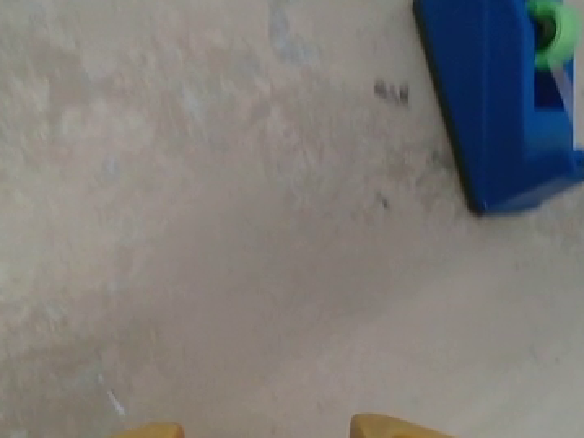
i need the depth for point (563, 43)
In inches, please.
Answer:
Depth: 14.6 in.
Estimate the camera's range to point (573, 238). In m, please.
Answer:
It's roughly 0.449 m from the lens.
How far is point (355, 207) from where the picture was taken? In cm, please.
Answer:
Its depth is about 34.3 cm.
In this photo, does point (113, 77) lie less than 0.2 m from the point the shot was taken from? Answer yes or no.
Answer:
no
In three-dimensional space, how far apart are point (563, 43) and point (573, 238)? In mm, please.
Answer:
I'd say 144 mm.
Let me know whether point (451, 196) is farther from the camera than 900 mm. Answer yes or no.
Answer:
no
